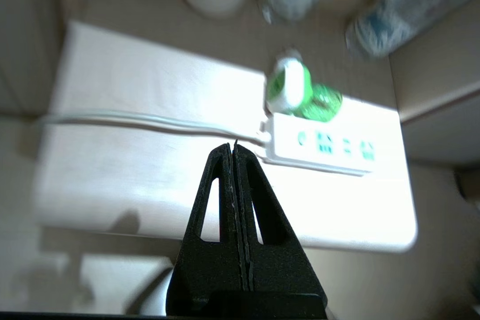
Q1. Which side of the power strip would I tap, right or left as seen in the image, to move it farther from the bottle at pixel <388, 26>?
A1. right

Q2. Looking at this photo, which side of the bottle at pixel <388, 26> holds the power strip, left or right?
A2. left

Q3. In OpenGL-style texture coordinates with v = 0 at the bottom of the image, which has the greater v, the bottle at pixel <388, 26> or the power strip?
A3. the bottle

